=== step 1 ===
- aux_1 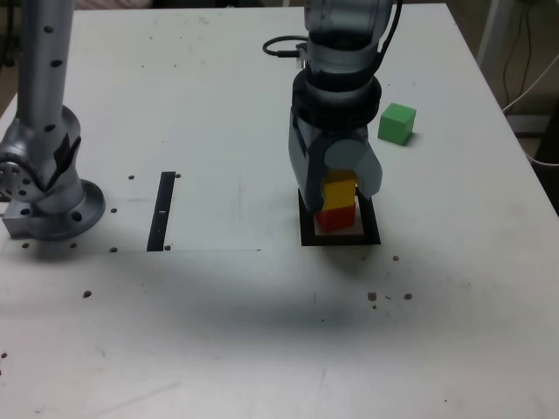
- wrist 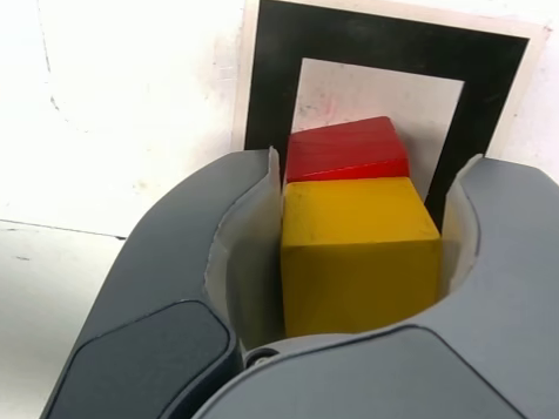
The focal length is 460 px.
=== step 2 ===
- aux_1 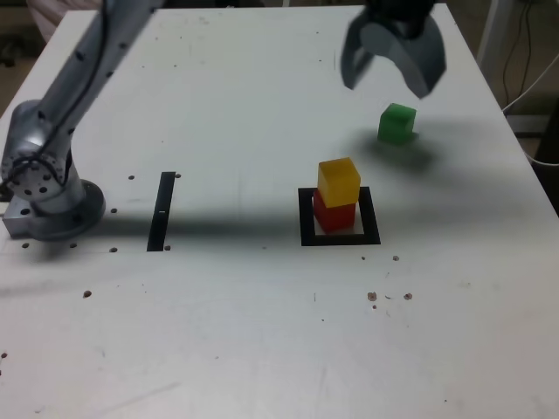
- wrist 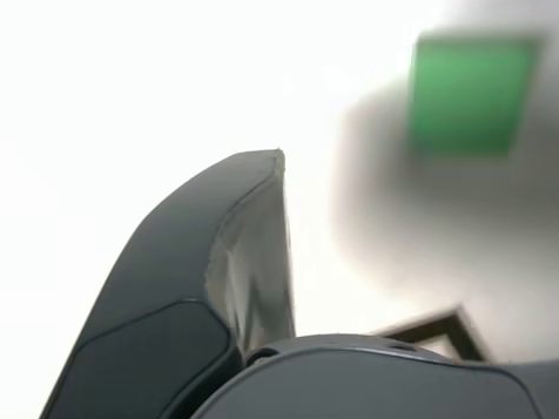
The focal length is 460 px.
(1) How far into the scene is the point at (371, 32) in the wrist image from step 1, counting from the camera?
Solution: 16.3 centimetres
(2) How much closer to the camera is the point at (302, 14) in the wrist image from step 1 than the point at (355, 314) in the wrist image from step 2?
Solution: 12.0 centimetres
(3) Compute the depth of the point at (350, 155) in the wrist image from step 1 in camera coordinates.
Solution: 15.2 centimetres
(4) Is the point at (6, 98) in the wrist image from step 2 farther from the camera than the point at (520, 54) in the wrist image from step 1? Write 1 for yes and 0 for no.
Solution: 1
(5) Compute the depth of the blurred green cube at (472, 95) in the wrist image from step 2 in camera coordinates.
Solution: 20.3 centimetres
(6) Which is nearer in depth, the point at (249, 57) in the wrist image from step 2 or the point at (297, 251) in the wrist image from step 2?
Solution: the point at (249, 57) in the wrist image from step 2
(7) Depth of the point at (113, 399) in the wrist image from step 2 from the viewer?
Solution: 6.3 centimetres
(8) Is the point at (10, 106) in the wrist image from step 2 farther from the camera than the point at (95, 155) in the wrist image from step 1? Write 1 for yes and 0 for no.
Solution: 1
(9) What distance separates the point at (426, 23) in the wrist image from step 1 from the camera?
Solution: 16.0 centimetres
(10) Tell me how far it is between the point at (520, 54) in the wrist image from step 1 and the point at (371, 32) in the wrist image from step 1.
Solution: 5.5 centimetres
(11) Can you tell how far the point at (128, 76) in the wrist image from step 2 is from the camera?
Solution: 24.4 centimetres
